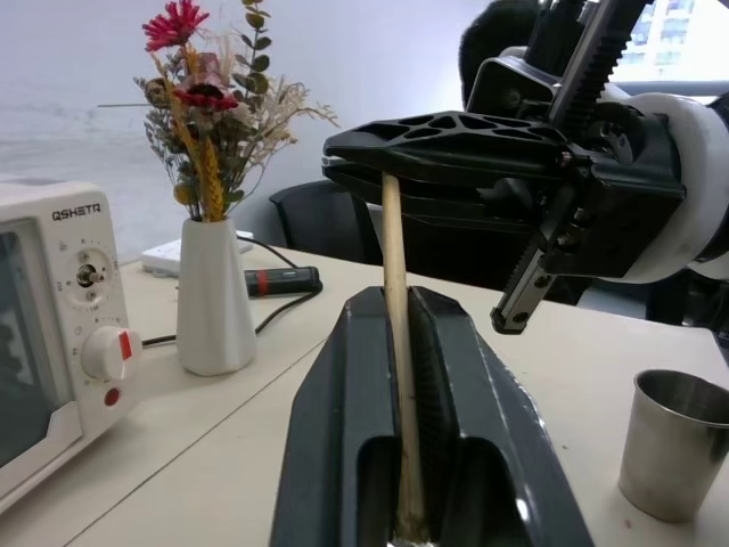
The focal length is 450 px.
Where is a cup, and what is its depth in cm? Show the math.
Pixel: (671, 440)
Opposite edges: (664, 521), (688, 374)
Span in the image = √((688 − 664)² + (521 − 374)²) = 149 px
Real span ≈ 9.5 cm
Depth = focal length × real span ÷ span in the image = 450 × 9.5 ÷ 149 = 28.7 cm
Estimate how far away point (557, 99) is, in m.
0.15
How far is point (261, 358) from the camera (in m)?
0.46
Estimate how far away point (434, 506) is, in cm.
6.7
